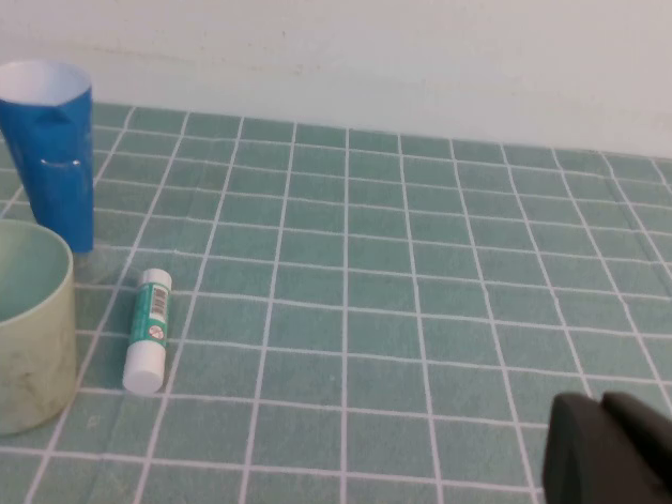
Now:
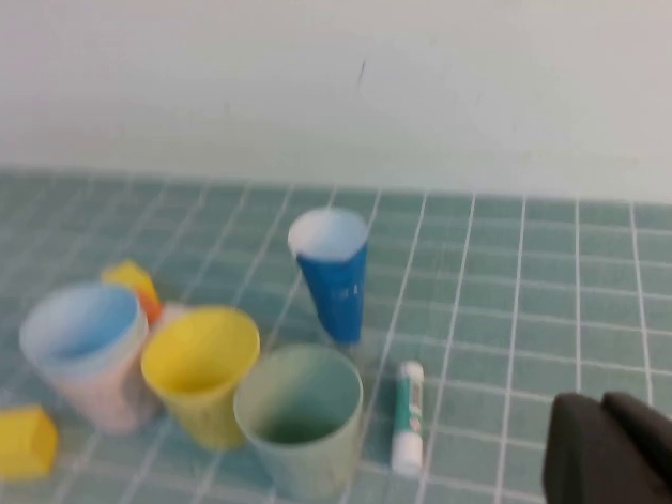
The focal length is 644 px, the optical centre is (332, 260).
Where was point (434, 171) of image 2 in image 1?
[198, 87]
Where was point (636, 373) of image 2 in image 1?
[404, 281]
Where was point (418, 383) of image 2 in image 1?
[164, 291]
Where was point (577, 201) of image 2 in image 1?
[347, 129]
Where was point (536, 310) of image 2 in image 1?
[305, 224]
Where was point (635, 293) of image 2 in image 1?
[402, 210]
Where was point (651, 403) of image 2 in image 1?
[419, 307]
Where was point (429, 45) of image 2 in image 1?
out of view
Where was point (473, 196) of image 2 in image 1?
[241, 118]
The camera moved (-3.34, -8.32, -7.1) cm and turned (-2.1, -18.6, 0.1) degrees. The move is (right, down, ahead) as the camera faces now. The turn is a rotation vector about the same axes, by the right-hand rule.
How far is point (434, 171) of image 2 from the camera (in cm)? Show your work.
In image 1: (198, 87)
Lens distortion: small
Without the rotation = (198, 87) rotated by (2.1, 18.6, -0.1) degrees = (409, 64)
Shift in y = 64 - 171 = -107 px
Pixels from centre = 64 - 260 = -196 px
Depth = (focal length * move down - pixels from centre * move ahead) / shift = (644 * (-8.32) - (-196) * (-7.1)) / (-107) = (-5358.08 - 1391.6) / (-107) = -6749.68 / (-107) = 63.1 cm
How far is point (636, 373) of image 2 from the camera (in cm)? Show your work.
In image 1: (404, 281)
Lens distortion: small
Without the rotation = (404, 281) rotated by (2.1, 18.6, -0.1) degrees = (632, 258)
Shift in y = 258 - 373 = -115 px
Pixels from centre = 258 - 260 = -2 px
Depth = (focal length * move down - pixels from centre * move ahead) / shift = (644 * (-8.32) - (-2) * (-7.1)) / (-115) = (-5358.08 - 14.2) / (-115) = -5372.28 / (-115) = 46.7 cm
